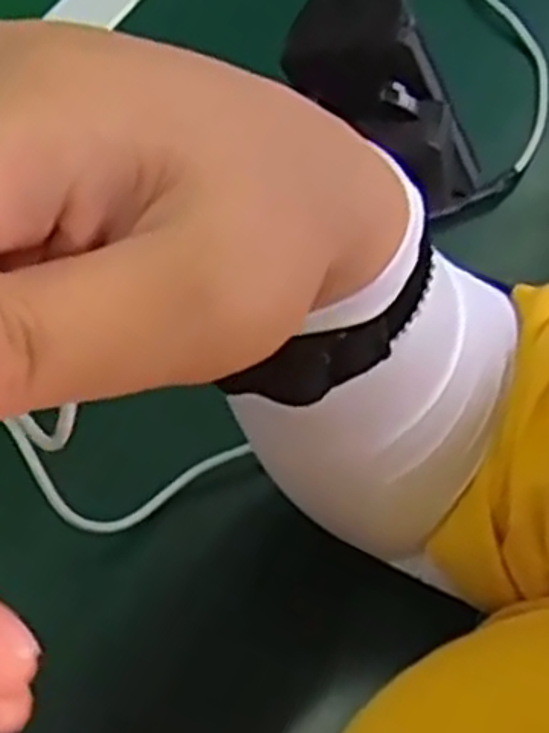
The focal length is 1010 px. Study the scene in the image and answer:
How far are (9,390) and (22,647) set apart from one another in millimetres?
45

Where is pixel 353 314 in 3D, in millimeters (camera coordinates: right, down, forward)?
(17, -12, 227)

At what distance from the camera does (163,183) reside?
5.65 inches

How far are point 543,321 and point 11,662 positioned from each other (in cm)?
22.4

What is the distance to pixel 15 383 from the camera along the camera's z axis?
0.137 m

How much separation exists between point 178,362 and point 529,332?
7.86 inches

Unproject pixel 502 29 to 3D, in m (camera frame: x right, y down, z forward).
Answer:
(0.126, -0.188, 0.569)

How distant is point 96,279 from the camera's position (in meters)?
0.139

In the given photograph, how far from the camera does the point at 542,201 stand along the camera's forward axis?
1.638 ft

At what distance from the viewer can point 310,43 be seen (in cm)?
23.8

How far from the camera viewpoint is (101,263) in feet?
0.464

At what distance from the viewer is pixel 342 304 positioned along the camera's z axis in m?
0.224

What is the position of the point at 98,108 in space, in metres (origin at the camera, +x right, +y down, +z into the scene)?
(-0.025, -0.036, 0.138)

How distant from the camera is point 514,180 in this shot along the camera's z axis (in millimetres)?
494

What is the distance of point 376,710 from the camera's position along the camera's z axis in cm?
29.0
